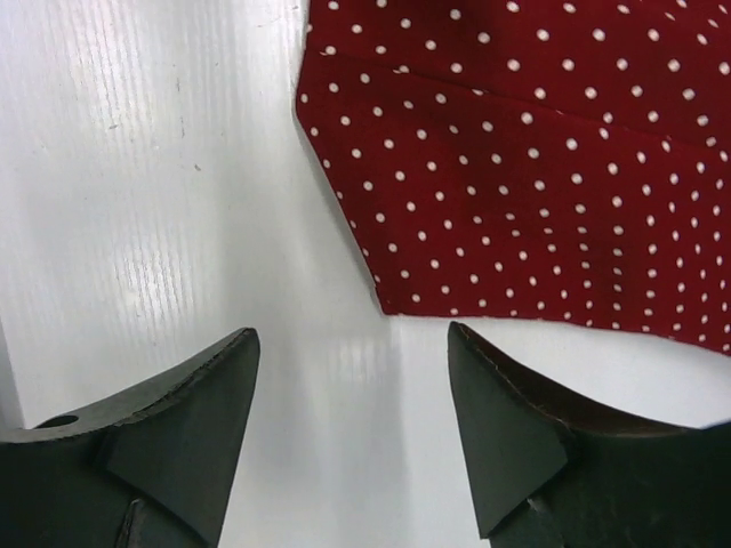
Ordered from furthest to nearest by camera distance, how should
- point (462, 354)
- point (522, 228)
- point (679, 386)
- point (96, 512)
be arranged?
point (679, 386)
point (522, 228)
point (462, 354)
point (96, 512)

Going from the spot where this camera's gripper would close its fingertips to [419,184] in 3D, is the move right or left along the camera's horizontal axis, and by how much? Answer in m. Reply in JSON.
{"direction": "right", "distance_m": 0.027}

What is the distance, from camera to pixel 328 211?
0.607 feet

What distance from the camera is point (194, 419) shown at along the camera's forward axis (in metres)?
0.094

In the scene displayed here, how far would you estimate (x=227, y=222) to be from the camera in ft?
0.582

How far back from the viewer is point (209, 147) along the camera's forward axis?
17.1 cm

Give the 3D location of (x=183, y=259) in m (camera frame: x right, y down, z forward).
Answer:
(-0.072, -0.007, 0.176)

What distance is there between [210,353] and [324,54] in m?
0.121

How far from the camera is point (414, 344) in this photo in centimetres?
20.3

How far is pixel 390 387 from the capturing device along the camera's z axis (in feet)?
0.670

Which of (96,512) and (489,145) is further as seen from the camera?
(489,145)

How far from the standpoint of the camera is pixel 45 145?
16.0cm

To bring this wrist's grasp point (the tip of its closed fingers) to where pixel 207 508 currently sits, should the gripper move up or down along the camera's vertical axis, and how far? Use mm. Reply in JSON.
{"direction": "down", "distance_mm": 33}

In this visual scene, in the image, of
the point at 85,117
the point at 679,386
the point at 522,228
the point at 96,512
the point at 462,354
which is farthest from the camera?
the point at 679,386

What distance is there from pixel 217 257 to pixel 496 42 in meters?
0.140

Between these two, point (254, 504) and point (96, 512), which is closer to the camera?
point (96, 512)

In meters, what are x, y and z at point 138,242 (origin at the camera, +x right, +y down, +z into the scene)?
(-0.088, -0.013, 0.172)

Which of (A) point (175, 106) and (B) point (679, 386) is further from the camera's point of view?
(B) point (679, 386)

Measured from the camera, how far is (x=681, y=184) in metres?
0.200

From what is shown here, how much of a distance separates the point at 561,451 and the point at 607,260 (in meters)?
0.168

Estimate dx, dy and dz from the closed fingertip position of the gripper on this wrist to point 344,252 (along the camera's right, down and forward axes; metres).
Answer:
(-0.005, -0.029, 0.040)

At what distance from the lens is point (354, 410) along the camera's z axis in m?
0.203

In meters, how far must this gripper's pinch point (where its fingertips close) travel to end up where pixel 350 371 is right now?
0.055

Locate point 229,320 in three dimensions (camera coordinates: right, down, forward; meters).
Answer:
(-0.057, 0.018, 0.184)

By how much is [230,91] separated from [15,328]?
0.121 meters

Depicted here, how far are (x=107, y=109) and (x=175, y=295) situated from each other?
0.237ft

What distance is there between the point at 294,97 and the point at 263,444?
0.477 feet
